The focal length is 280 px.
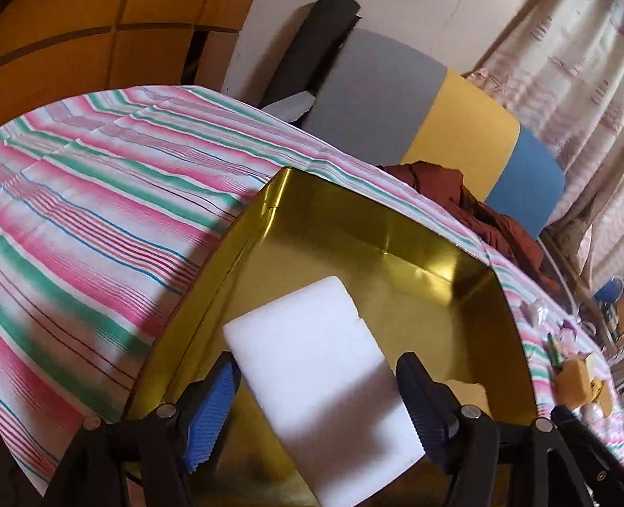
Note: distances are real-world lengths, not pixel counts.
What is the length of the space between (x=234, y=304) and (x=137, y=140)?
295mm

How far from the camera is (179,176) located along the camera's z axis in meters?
0.276

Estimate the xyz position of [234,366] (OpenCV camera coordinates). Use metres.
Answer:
(-0.032, 0.045, 0.102)

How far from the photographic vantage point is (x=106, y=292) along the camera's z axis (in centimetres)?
15.5

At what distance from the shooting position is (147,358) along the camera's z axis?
0.094m

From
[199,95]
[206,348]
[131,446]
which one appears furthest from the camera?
[199,95]

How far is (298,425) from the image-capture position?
9.0 centimetres

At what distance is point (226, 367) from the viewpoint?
9.6 centimetres

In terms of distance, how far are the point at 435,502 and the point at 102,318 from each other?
0.266 metres

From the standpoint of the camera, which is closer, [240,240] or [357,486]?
[357,486]

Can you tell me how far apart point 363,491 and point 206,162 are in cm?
34.9

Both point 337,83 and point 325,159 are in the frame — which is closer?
point 325,159

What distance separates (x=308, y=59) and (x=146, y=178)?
92.5 centimetres

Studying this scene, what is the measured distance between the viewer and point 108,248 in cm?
18.0

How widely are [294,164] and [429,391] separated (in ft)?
1.168

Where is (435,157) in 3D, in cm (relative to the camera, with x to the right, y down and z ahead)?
(44.8, -36.2, 90.0)

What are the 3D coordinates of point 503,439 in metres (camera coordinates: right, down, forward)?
(0.059, 0.055, 0.054)

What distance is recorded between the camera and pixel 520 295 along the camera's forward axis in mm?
402

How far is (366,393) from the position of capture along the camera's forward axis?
0.326 ft

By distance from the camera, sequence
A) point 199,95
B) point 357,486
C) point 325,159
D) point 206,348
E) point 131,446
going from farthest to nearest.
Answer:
1. point 199,95
2. point 325,159
3. point 206,348
4. point 357,486
5. point 131,446

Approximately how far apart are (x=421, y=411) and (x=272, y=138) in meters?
0.442

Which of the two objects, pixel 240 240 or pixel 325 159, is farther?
pixel 325 159

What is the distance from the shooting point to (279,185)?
10.59 inches
